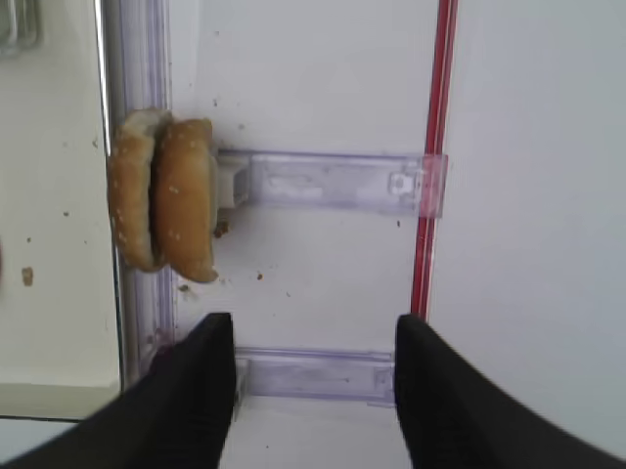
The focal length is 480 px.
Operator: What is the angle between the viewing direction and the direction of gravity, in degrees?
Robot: 15
